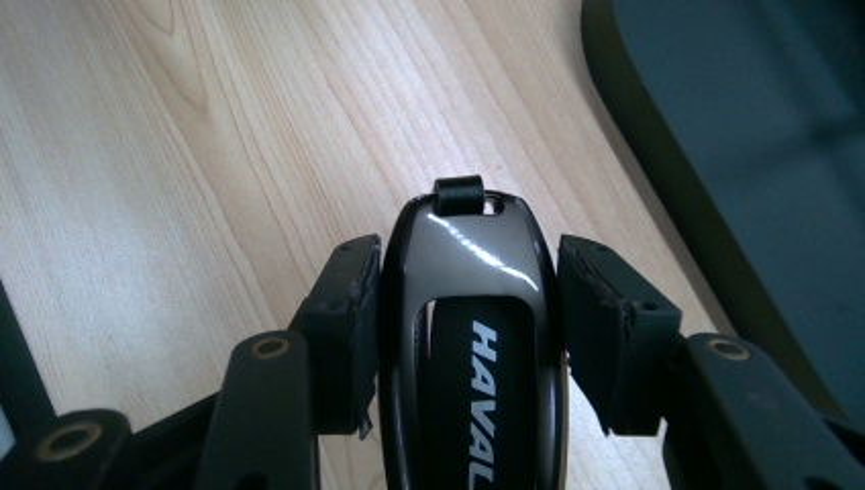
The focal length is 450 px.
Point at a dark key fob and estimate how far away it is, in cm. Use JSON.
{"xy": [472, 384], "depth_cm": 8.6}
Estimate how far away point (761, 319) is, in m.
0.18
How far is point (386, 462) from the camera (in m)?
0.08
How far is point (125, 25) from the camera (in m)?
0.19
